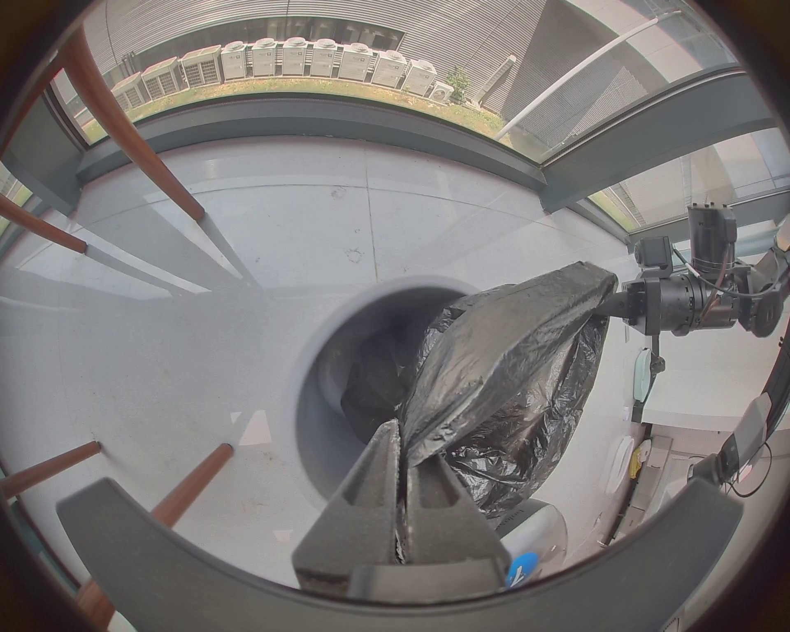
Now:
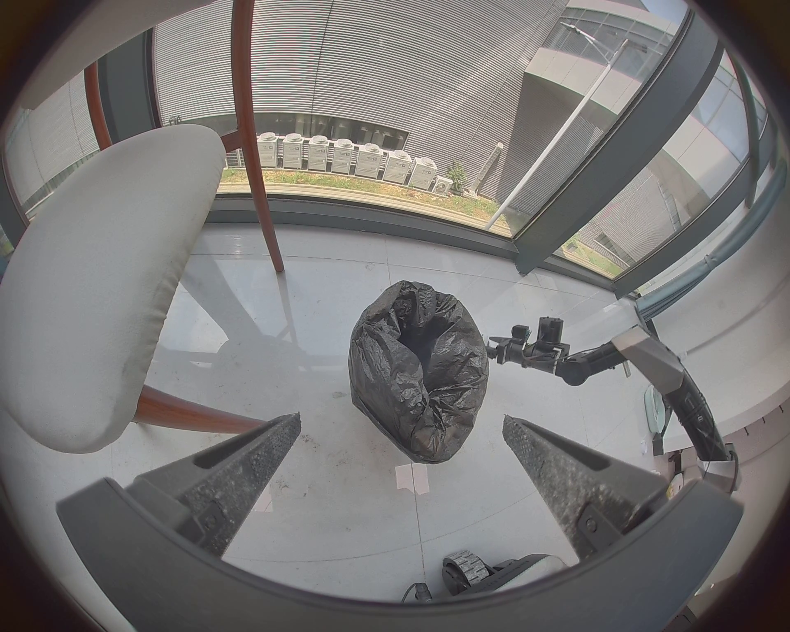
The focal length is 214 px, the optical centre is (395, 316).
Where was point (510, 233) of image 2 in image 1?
[535, 157]
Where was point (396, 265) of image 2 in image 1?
[378, 188]
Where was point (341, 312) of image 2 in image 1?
[292, 274]
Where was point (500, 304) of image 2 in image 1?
[520, 251]
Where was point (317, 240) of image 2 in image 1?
[255, 158]
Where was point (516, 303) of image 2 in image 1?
[537, 250]
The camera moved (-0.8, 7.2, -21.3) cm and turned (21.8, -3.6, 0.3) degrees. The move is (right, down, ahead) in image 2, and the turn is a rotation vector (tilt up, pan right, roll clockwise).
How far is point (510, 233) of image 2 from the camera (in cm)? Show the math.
Match in image 1: (535, 157)
Lens distortion: too large to triangulate
Estimated depth ≈ 90.0 cm
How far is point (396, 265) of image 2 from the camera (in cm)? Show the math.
Match in image 1: (378, 188)
Lens distortion: too large to triangulate
Estimated depth ≈ 69.3 cm
